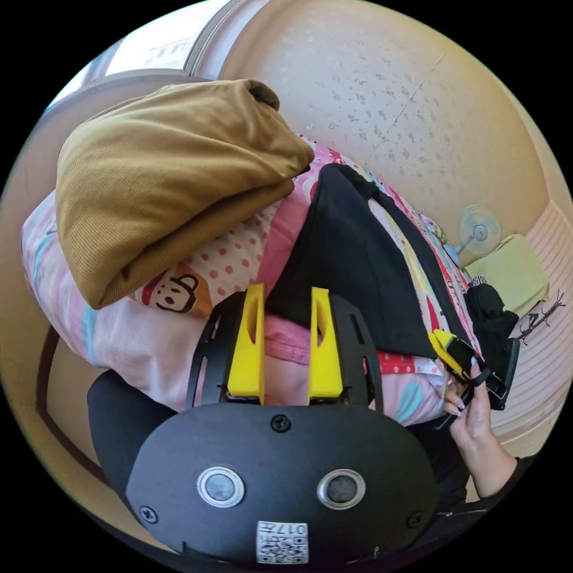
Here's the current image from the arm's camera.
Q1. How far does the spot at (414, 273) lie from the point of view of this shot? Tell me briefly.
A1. Roughly 397mm.

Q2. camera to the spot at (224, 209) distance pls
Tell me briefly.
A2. Its depth is about 129mm.

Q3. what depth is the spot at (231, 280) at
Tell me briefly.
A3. The spot at (231, 280) sits about 162mm away.

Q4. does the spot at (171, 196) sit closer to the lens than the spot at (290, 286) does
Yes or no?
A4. yes

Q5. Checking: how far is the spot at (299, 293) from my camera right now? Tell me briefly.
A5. 198mm from the camera.

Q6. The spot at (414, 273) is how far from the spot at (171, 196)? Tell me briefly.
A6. I'd say 530mm.

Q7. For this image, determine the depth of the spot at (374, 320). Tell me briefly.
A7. Estimated at 224mm.

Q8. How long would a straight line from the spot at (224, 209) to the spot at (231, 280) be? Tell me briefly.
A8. Best guess: 68mm.

